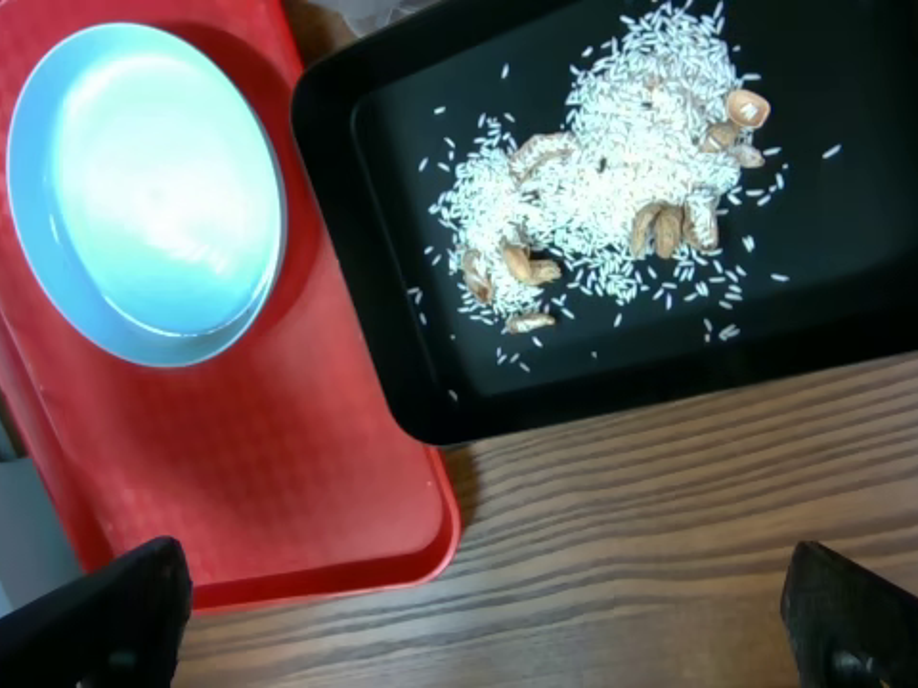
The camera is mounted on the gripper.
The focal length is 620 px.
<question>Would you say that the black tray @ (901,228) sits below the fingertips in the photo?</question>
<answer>No</answer>
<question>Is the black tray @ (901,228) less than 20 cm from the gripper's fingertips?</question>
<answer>No</answer>
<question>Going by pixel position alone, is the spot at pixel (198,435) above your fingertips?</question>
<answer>Yes</answer>
